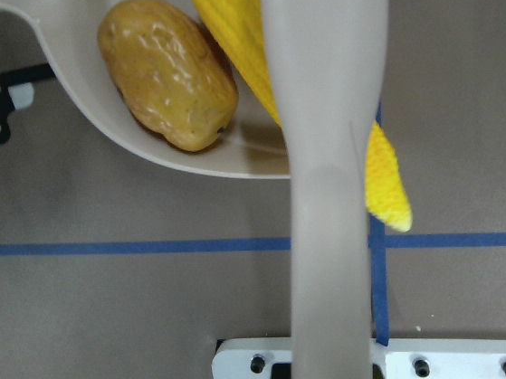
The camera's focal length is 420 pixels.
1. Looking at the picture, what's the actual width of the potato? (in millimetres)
58 millimetres.
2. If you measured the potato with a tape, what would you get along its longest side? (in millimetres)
88 millimetres.
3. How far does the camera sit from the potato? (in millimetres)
223 millimetres.
